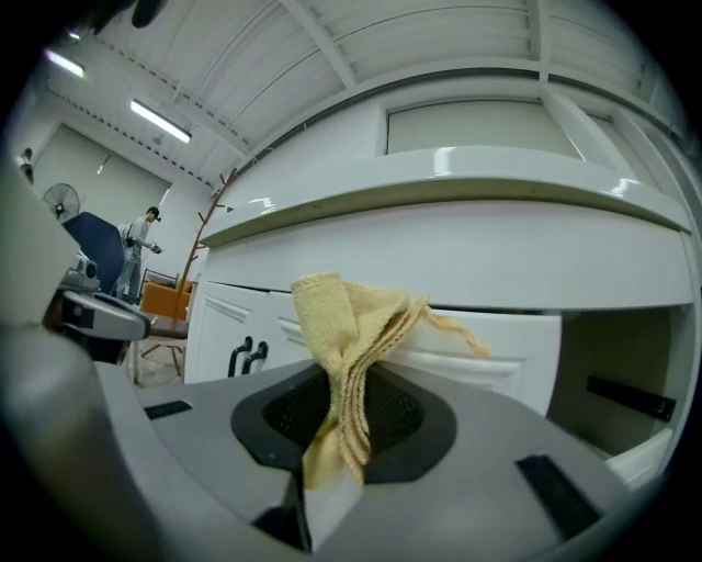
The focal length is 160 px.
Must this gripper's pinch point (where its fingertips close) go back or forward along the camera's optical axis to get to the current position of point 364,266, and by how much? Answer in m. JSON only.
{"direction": "forward", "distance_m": 0.046}

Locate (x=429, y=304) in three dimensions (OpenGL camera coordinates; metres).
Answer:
(0.060, -0.020, -0.120)

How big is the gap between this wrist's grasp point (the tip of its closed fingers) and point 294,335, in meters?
0.084

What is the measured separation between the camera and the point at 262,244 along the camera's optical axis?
9.58 inches

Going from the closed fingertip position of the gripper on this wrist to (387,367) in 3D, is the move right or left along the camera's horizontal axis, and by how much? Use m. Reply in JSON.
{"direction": "right", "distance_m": 0.028}

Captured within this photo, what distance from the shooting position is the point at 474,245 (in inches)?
4.45

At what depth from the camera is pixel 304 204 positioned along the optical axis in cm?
18.1

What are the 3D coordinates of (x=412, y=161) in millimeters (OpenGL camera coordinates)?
(58, 111, -133)

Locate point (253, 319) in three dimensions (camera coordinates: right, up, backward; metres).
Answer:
(-0.136, -0.058, -0.208)

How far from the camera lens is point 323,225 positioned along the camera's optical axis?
0.628 feet

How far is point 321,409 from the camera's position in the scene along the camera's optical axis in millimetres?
83

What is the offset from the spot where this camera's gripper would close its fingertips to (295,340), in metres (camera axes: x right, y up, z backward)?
(-0.054, -0.015, -0.062)

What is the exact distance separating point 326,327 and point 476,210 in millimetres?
153

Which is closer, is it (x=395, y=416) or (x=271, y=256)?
(x=395, y=416)

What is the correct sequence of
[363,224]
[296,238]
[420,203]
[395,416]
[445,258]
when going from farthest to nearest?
[296,238]
[363,224]
[420,203]
[445,258]
[395,416]

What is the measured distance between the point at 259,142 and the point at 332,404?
330.6 cm

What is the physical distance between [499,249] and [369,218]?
0.122 m

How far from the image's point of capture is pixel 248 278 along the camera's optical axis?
0.237 metres

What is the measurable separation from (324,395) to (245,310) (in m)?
0.203

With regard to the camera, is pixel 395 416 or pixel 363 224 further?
pixel 363 224

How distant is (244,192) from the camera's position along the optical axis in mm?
1914

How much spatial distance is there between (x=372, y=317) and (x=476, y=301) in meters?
0.080

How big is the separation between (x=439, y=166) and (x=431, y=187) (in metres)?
0.022

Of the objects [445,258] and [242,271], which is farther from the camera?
[242,271]

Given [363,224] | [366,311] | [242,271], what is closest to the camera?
[366,311]

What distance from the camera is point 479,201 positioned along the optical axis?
0.117 metres

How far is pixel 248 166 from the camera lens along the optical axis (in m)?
2.249
